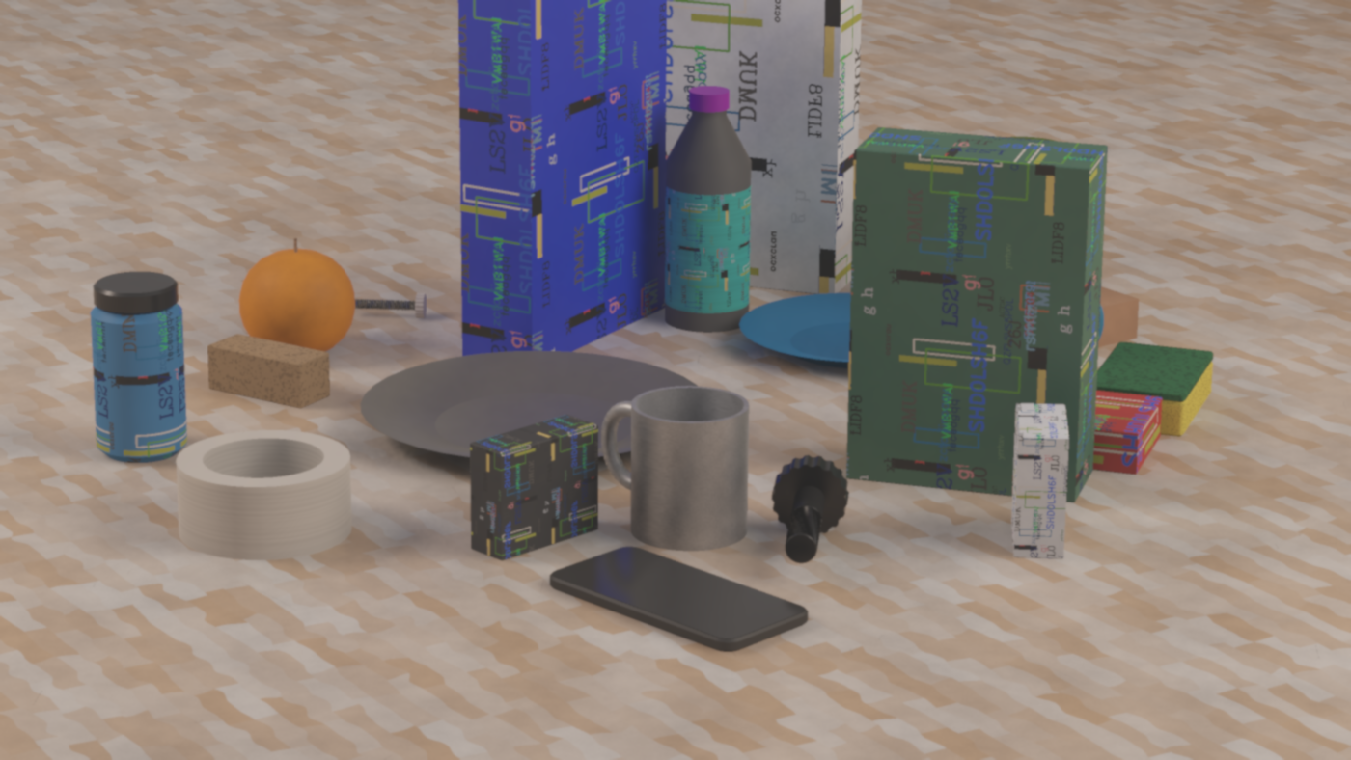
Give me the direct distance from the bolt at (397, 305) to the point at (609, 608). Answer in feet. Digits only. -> 2.0
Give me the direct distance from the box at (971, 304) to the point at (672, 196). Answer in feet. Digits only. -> 1.3
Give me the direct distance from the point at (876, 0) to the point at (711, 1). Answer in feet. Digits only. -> 3.6
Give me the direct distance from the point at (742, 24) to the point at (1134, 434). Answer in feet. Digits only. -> 1.7
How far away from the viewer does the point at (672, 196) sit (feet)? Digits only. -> 8.6
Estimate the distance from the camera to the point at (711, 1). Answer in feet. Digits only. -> 8.8
